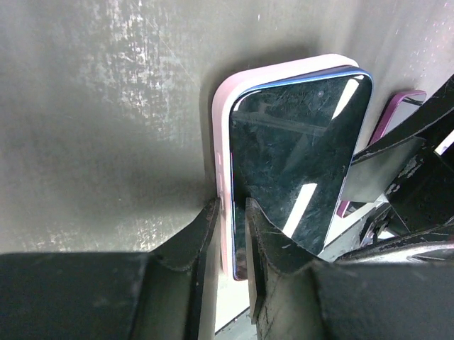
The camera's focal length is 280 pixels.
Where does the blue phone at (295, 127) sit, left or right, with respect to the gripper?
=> I'm going with right.
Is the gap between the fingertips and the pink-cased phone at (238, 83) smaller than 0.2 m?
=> yes
